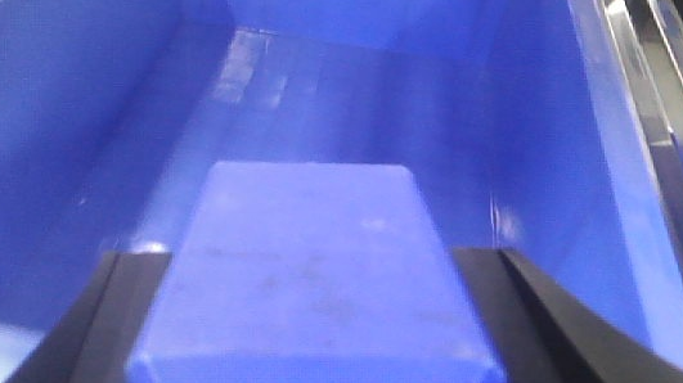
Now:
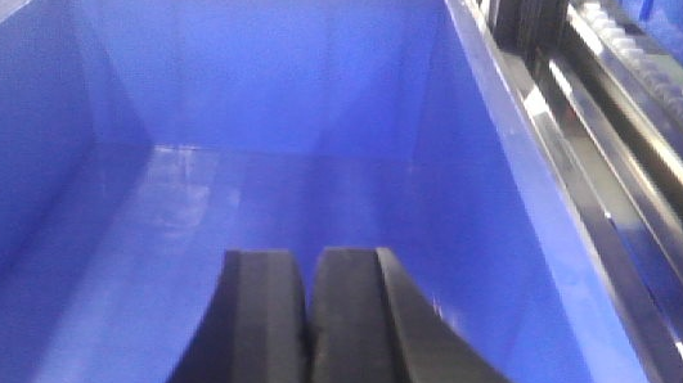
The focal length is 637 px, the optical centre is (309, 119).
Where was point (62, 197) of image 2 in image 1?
[154, 69]
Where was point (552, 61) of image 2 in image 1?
out of view
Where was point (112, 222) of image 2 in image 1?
[200, 98]
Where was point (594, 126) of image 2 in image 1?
[675, 42]
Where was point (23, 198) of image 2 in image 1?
[124, 69]
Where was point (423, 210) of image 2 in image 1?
[490, 115]
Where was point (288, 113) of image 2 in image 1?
[369, 8]
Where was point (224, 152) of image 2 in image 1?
[303, 40]
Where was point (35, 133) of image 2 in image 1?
[135, 9]
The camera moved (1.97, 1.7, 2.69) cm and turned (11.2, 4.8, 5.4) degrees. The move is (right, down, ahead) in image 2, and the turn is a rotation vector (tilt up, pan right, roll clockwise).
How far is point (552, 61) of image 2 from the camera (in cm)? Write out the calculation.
Same point in image 1: out of view, so can't triangulate
Estimated depth ≈ 86.7 cm
